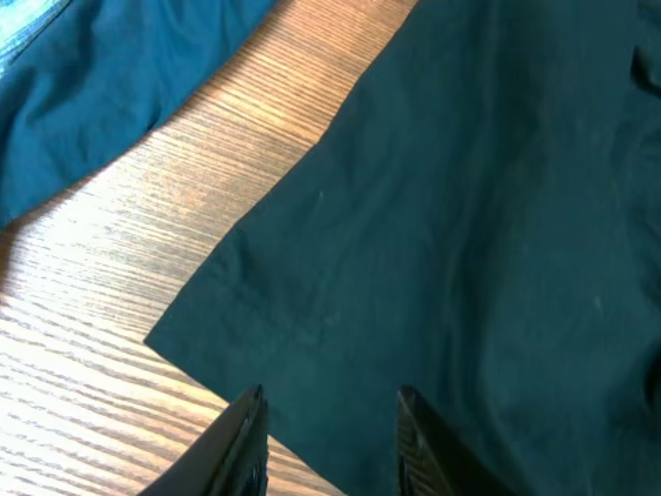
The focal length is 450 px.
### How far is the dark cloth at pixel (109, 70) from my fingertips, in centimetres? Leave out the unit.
19.1

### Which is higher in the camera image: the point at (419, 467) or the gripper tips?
the gripper tips

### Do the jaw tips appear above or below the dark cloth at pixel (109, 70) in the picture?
below

